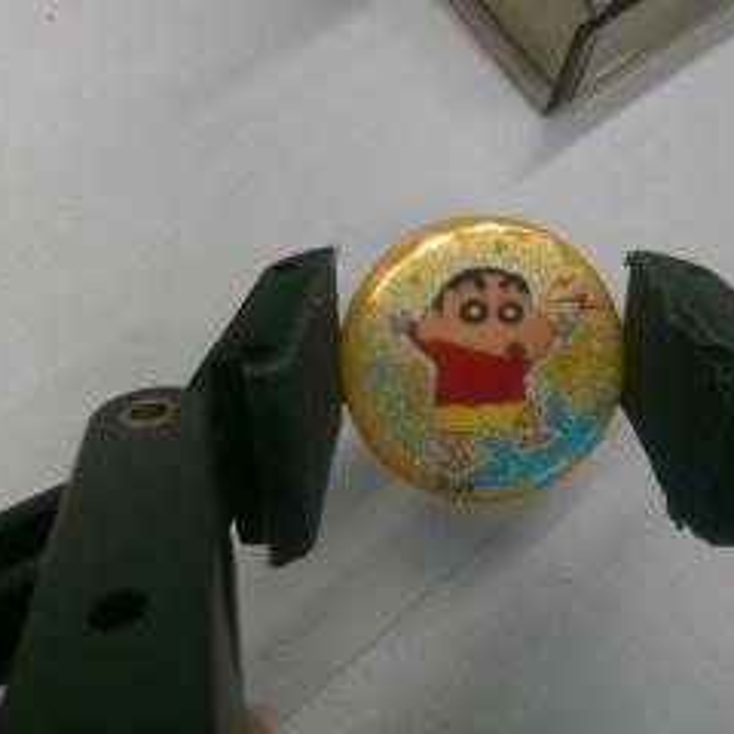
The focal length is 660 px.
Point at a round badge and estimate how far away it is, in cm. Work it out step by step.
Position in the image: (478, 328)
Endpoints: (483, 218), (483, 500)
Apparent size = 500 - 218 = 282 px
Real size ≈ 4.5 cm
Depth = focal length * real size / apparent size = 660 * 4.5 / 282 = 10.5 cm
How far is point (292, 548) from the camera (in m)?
0.088
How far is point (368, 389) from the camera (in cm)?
10.5
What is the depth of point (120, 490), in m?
0.065
